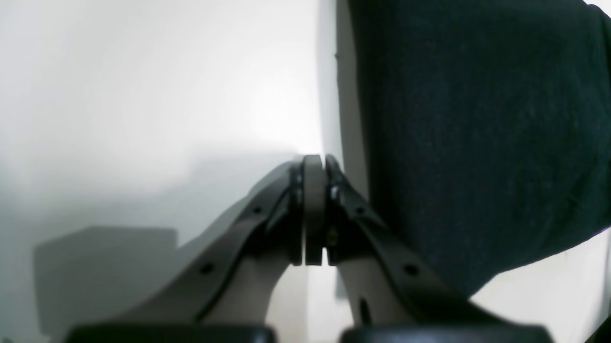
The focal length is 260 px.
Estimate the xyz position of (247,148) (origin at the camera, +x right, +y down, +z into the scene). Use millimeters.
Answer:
(-28, -11, 116)

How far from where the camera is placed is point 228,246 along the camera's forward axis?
7.0 centimetres

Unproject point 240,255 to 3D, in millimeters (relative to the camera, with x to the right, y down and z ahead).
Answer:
(-18, 21, 67)

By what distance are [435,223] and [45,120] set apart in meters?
0.177

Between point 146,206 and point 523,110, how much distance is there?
213mm

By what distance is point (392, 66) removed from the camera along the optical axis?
0.419 ft

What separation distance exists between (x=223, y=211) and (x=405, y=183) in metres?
0.090

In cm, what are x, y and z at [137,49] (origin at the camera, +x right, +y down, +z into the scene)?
(-6.7, -4.9, 10.0)

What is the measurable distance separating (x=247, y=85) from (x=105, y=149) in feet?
0.201

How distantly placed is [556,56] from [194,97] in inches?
8.83

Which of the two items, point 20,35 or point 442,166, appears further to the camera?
point 442,166

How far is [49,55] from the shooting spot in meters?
0.091

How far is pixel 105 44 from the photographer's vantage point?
96 mm

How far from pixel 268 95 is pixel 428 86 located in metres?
0.083

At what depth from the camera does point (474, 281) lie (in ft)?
0.493

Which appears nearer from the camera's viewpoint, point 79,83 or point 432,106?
point 79,83

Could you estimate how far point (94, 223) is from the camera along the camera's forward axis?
0.330 feet

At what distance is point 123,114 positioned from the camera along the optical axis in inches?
3.94

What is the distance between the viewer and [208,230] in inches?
4.46

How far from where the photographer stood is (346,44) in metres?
0.128

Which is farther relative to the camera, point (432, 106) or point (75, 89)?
point (432, 106)
